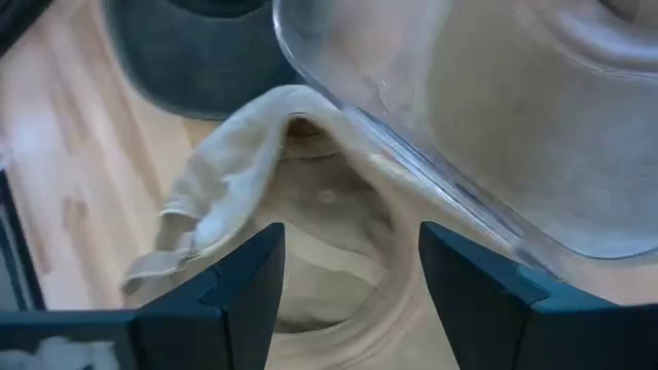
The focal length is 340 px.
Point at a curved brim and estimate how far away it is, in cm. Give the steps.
Pixel: (202, 62)
Opposite edges: (120, 59), (285, 59)
Size in the image = 285 - 120 = 165 px
Real size ≈ 11.7 cm
Distance from the camera = focal length * real size / size in the image = 340 * 11.7 / 165 = 24.1 cm
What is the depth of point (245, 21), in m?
0.233
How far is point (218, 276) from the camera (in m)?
0.067
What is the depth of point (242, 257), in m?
0.077
